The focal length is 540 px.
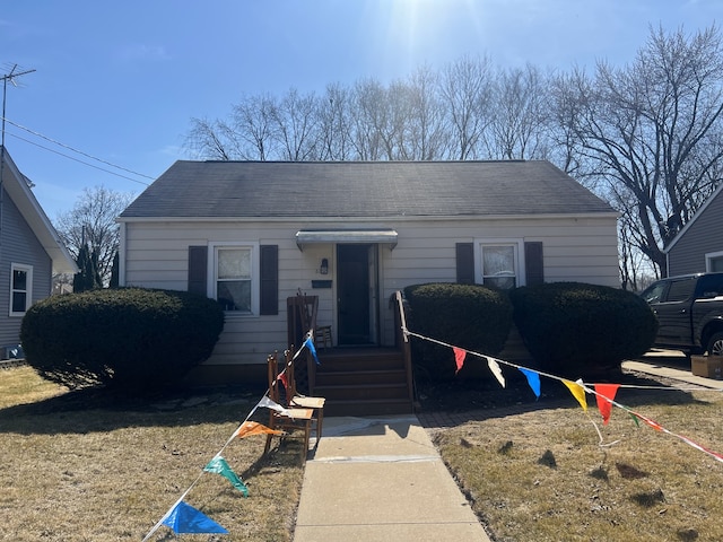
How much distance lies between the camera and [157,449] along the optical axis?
592 cm

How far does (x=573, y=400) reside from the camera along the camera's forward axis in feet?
26.7

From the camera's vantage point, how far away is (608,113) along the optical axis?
82.0 ft

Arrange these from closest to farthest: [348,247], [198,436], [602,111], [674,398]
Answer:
[198,436] < [674,398] < [348,247] < [602,111]

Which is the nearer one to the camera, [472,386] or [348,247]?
[472,386]

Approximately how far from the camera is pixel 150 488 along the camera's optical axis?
15.3 ft

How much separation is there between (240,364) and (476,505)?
6.66 m

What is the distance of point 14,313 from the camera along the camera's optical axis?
614 inches

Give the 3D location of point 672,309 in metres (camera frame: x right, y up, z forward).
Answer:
(6.51, -0.82, 11.33)

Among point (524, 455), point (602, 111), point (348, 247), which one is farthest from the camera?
point (602, 111)

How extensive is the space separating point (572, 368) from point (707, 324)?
3.34 m

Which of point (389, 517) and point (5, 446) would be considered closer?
point (389, 517)

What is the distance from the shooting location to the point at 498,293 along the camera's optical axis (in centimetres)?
928

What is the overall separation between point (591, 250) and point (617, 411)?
4.72 m

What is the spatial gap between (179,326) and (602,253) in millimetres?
8087

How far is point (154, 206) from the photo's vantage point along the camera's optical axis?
10555mm

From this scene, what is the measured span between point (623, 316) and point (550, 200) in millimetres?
3270

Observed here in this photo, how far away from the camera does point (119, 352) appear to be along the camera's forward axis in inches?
318

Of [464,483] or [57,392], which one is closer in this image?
[464,483]

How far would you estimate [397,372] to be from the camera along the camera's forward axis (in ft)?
28.2

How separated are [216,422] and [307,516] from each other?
334 centimetres

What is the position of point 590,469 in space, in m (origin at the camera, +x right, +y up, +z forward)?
(2.03, -1.76, 4.80)

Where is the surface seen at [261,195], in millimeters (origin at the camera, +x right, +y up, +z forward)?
(-2084, 1566, 11289)
